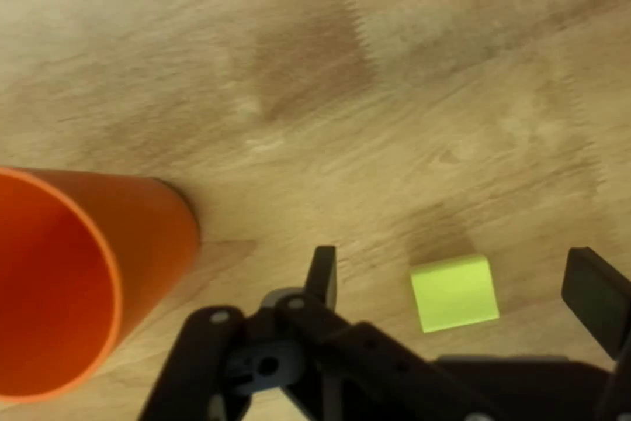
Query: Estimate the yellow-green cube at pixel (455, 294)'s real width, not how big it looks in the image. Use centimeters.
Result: ~3.4 cm
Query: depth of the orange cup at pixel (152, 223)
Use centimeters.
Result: ~16.5 cm
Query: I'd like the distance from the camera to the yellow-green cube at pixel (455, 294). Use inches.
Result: ~7.3 in
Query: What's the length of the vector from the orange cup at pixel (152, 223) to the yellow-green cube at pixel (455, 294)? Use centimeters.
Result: ~12.6 cm
